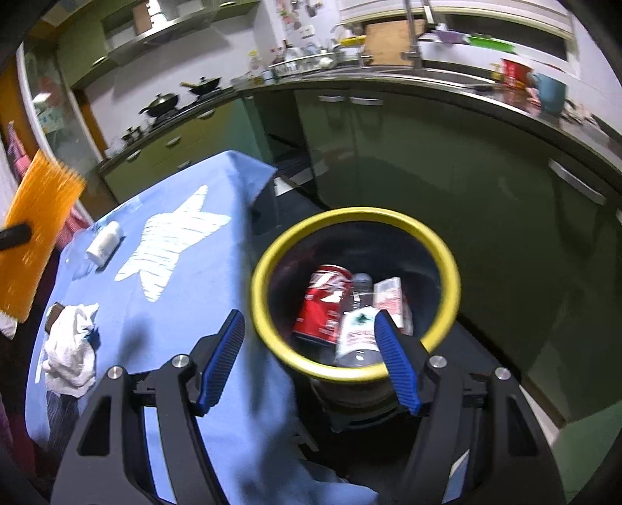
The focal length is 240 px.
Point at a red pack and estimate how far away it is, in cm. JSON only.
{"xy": [318, 318], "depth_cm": 31.4}
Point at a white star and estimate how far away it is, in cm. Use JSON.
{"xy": [169, 234], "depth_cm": 32.5}
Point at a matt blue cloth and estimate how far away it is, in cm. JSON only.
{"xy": [158, 304], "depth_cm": 23.1}
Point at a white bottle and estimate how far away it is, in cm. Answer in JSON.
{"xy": [107, 241], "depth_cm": 32.7}
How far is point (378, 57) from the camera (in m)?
0.90
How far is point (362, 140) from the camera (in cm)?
75.9
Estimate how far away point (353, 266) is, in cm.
38.3
